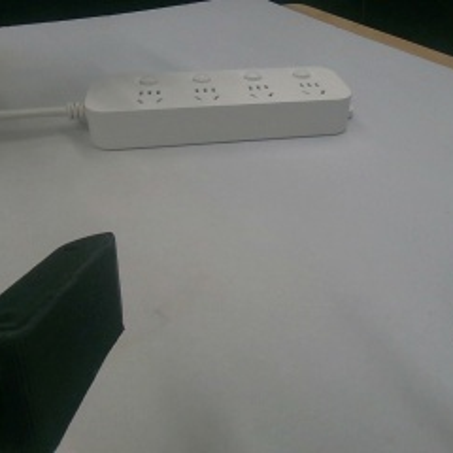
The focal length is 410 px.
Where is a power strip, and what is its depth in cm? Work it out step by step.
Position in the image: (167, 108)
Edge pixels: (85, 113), (349, 102)
Size in the image = sqrt((349 - 85)^2 + (113 - 102)^2) = 264 px
Physical size: about 19.5 cm
Distance = focal length * physical size / size in the image = 410 * 19.5 / 264 = 30.3 cm
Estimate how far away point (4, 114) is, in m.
0.30
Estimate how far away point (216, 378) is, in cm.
17.1
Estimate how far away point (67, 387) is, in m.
0.07
